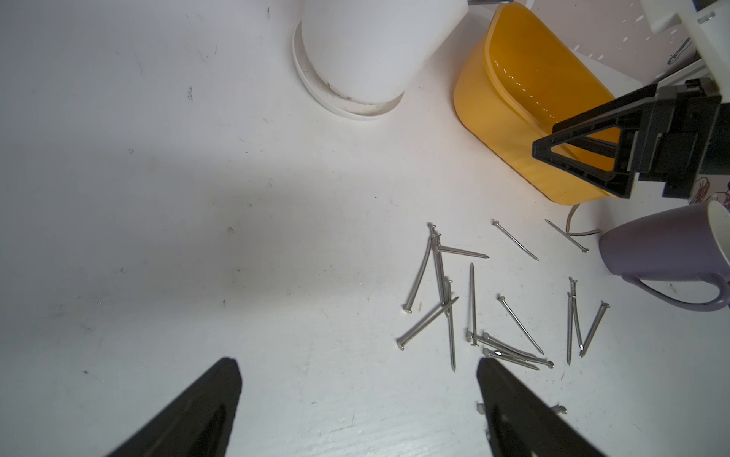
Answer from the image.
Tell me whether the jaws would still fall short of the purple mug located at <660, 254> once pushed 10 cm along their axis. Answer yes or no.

Yes.

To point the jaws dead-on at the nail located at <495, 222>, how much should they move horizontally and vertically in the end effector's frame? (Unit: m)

To line the gripper up with the nail located at <495, 222> in its own frame, it should move 0.154 m right and 0.043 m down.

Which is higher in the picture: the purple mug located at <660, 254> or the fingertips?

The purple mug located at <660, 254> is higher in the picture.

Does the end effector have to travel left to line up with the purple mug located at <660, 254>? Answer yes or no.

No.

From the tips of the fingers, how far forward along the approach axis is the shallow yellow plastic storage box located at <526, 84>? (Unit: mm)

Close to 348 mm.

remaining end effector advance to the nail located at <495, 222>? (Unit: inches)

That'd be 7.8 in.

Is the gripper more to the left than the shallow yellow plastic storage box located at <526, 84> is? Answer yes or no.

Yes.

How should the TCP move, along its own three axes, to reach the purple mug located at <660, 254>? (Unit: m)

Measured from the fingertips in the tool frame, the purple mug located at <660, 254> lies 0.354 m right, 0.079 m down and 0.191 m forward.

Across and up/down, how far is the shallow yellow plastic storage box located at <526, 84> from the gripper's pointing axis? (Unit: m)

Move the gripper 0.236 m right and 0.089 m up.

